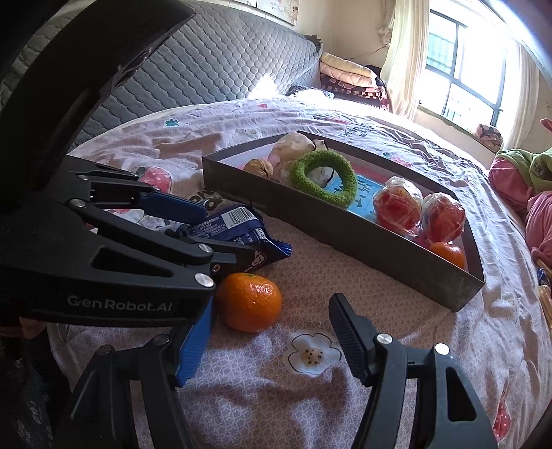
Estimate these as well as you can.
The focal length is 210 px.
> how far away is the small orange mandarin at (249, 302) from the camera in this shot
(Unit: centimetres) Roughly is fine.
11 centimetres
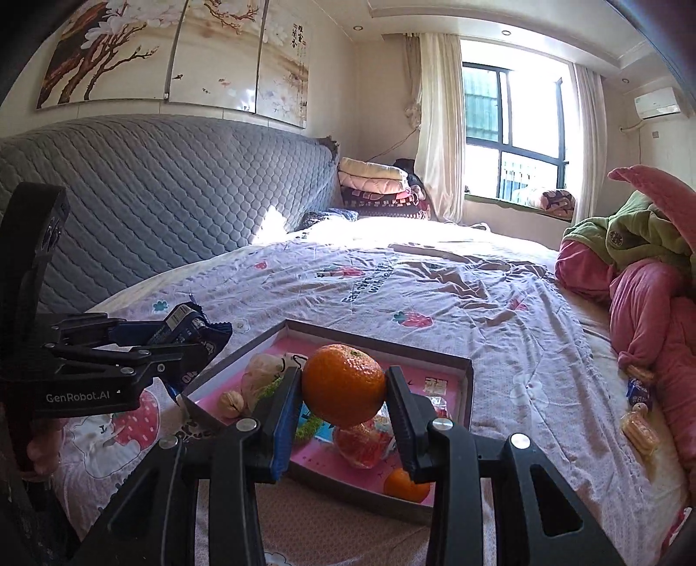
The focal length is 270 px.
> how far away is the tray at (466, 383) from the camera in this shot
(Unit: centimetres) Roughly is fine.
31 centimetres
